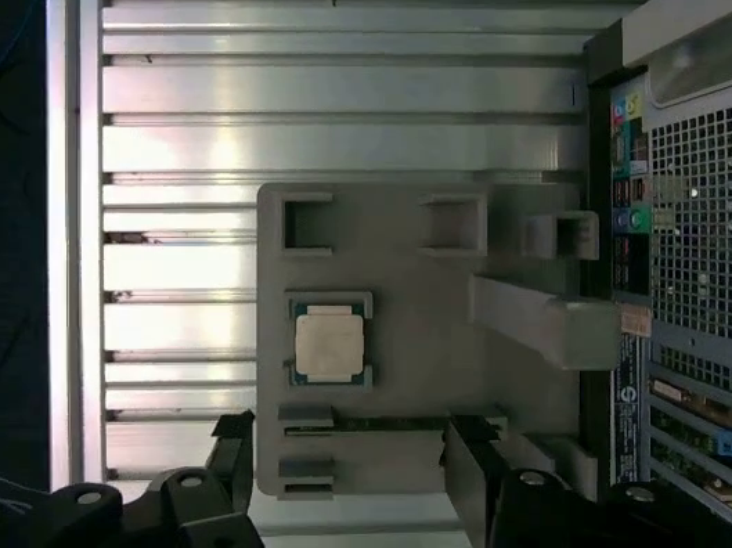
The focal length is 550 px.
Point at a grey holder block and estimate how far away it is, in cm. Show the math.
Location: (569, 233)
Edges: (523, 235), (598, 235)
Size in the image = 598 − 523 = 75 px
Physical size ≈ 4.5 cm
Depth = focal length × physical size / size in the image = 550 × 4.5 / 75 = 33.0 cm
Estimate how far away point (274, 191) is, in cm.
35.9
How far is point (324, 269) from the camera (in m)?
0.362
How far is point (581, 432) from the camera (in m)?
0.365
